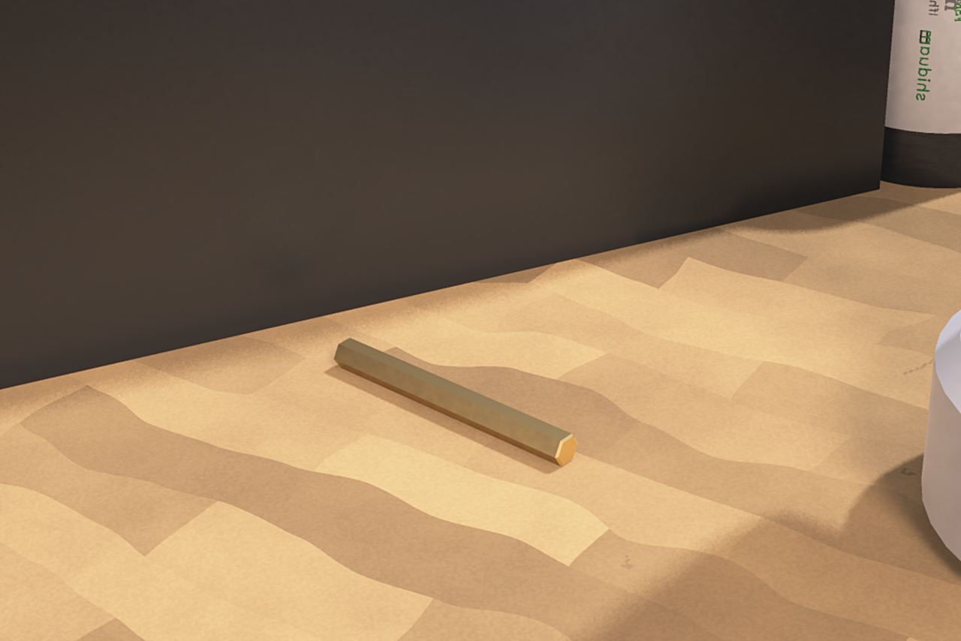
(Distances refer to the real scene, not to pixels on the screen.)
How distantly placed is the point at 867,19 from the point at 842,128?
27mm

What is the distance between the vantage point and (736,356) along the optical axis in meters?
0.372

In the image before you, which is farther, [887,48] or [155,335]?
[887,48]

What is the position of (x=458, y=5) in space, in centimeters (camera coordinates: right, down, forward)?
(-0.5, -6.7, 37.4)

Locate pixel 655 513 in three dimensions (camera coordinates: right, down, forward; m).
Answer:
(0.032, 0.035, 0.323)

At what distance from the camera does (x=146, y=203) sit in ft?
1.200

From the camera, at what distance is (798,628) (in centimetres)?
29.3

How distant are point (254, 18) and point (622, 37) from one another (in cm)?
8.6

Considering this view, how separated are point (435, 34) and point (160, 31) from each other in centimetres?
6.0

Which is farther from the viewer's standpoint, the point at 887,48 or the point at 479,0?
the point at 887,48

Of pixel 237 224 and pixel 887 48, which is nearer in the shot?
pixel 237 224

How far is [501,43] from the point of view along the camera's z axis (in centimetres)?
38.2

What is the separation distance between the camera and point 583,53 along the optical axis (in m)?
0.392

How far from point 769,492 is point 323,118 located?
12.4 centimetres

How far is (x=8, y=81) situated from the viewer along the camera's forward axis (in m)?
0.343

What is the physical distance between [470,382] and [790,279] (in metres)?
0.084

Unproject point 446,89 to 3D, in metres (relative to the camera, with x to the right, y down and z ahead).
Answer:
(-0.007, -0.050, 0.382)

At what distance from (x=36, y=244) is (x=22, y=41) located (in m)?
0.043

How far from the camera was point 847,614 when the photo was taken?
0.971 ft

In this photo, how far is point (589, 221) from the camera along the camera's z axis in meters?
0.412

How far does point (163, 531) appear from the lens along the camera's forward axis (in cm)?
32.4
